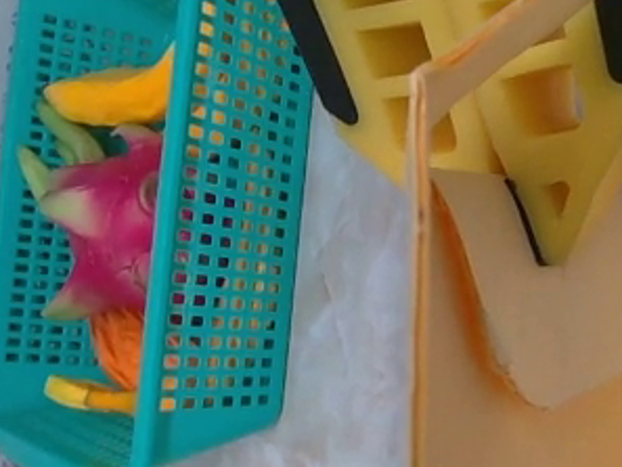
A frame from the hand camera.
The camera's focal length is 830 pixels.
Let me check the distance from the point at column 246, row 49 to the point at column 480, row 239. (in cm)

36.0 centimetres

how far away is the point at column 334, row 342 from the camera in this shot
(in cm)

45.7 centimetres

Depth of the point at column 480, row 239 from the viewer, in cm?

11.4 centimetres

